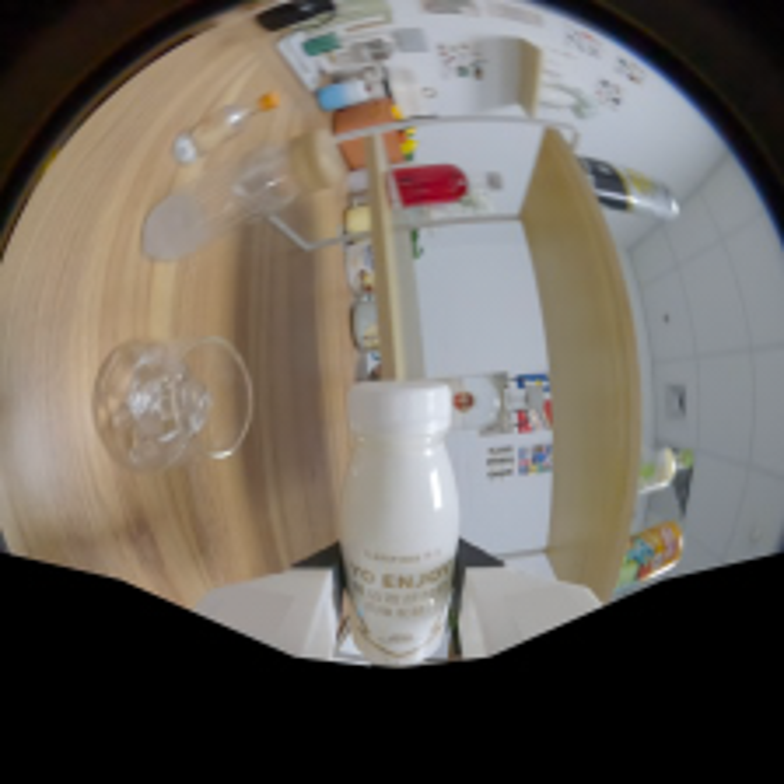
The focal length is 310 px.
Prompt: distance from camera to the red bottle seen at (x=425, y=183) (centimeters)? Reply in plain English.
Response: From where the picture was taken, the red bottle seen at (x=425, y=183) is about 20.1cm away.

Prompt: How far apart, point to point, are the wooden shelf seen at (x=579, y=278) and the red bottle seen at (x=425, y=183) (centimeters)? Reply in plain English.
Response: Between the wooden shelf seen at (x=579, y=278) and the red bottle seen at (x=425, y=183), the distance is 15.4cm.

